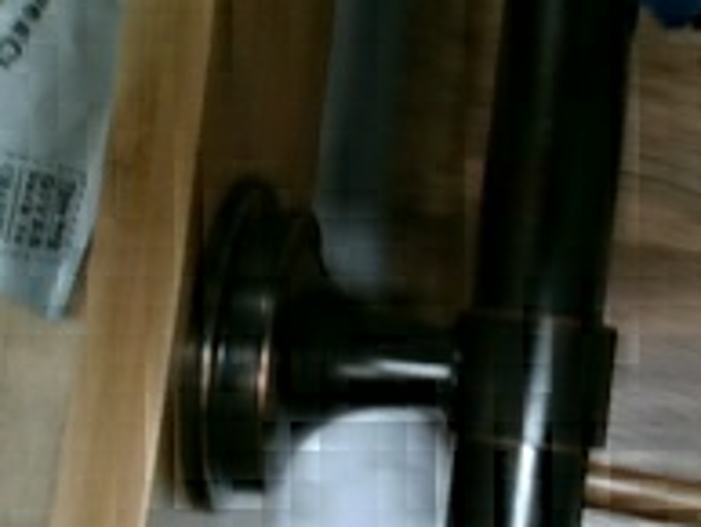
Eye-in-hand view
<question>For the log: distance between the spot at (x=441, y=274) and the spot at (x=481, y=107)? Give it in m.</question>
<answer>0.038 m</answer>
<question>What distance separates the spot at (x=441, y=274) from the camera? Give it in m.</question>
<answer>0.244 m</answer>
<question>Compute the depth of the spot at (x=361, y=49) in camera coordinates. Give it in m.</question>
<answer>0.252 m</answer>
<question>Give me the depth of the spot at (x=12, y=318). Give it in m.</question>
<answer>0.249 m</answer>
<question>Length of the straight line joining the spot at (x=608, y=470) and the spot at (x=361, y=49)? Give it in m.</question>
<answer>0.107 m</answer>
